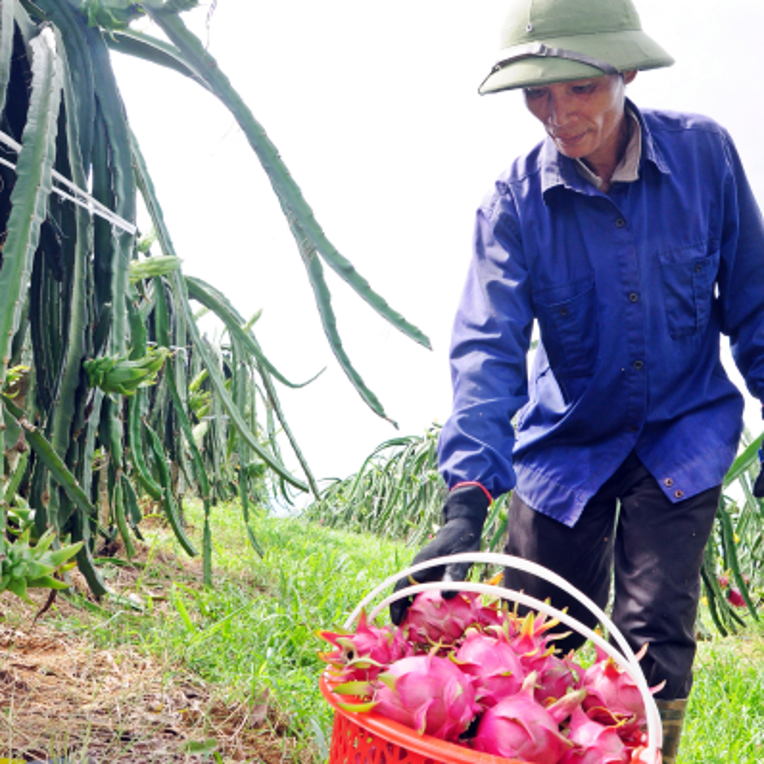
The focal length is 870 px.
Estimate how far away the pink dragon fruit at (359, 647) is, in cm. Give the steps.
Opposite edges: (320, 652), (410, 652)
Physical size ≈ 12.0 cm
Size in the image = 410 - 320 = 90 px
Depth = focal length × physical size / size in the image = 870 × 12.0 / 90 = 116.0 cm
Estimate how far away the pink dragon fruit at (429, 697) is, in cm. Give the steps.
Opposite edges: (373, 699), (475, 699)
Physical size ≈ 12.0 cm
Size in the image = 475 - 373 = 102 px
Depth = focal length × physical size / size in the image = 870 × 12.0 / 102 = 102.4 cm
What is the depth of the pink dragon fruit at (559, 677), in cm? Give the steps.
Opposite edges: (548, 657), (548, 702)
Physical size ≈ 6.2 cm
Size in the image = 702 - 657 = 45 px
Depth = focal length × physical size / size in the image = 870 × 6.2 / 45 = 119.9 cm
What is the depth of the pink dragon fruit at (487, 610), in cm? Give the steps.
Opposite edges: (482, 594), (482, 630)
Physical size ≈ 5.2 cm
Size in the image = 630 - 594 = 36 px
Depth = focal length × physical size / size in the image = 870 × 5.2 / 36 = 125.7 cm
